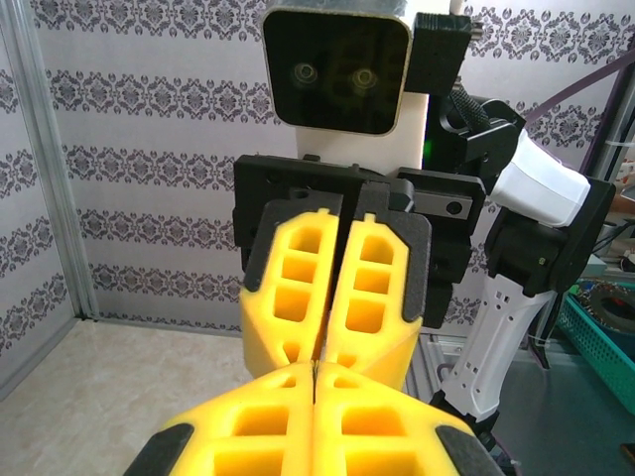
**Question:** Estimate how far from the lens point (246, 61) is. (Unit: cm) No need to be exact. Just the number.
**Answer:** 66

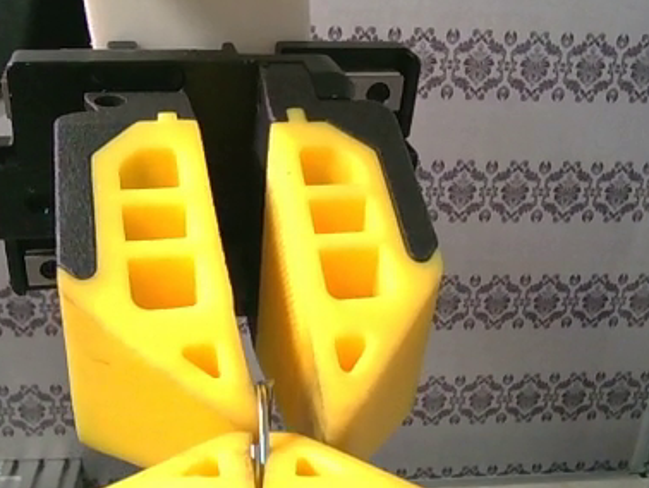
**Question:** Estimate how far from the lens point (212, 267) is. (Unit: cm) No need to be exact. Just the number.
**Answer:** 11

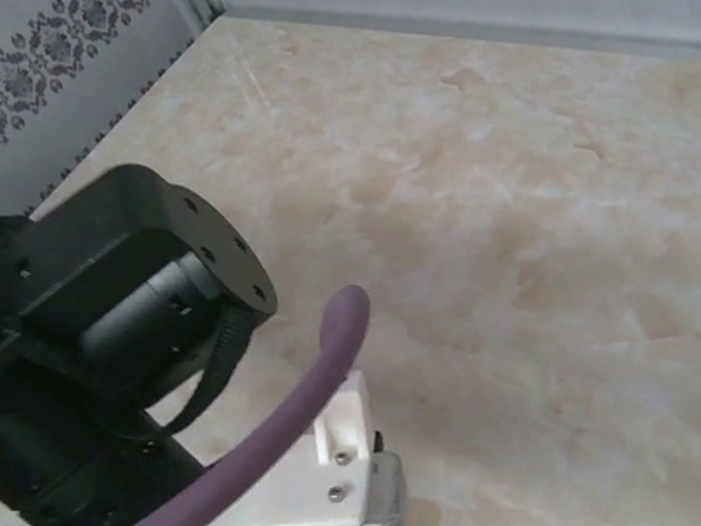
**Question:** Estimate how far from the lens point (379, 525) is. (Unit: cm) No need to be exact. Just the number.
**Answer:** 22

